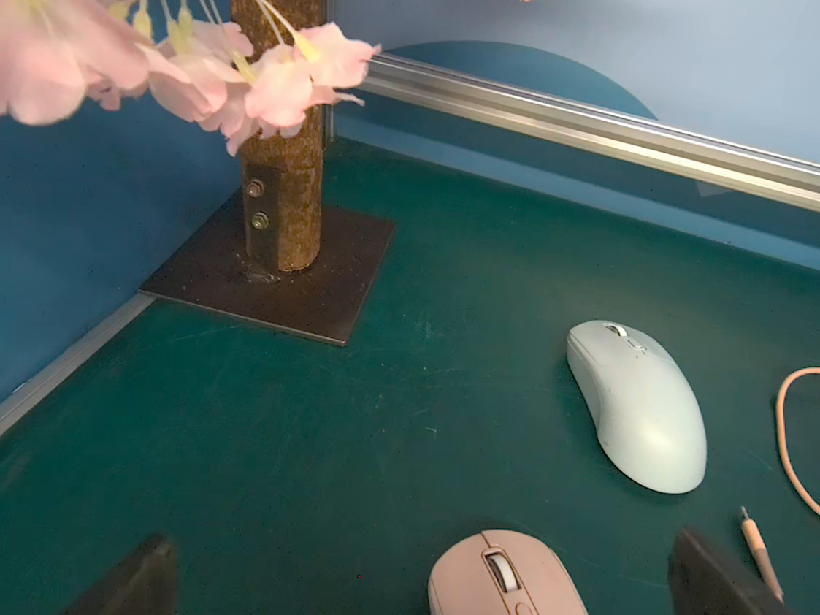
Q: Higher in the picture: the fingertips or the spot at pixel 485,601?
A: the fingertips
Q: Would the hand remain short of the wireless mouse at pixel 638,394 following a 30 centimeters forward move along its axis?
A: no
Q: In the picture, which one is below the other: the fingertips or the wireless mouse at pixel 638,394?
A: the fingertips
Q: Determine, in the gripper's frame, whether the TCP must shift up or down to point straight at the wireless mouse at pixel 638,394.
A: down
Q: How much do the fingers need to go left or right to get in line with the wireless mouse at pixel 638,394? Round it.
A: right: 0.12 meters
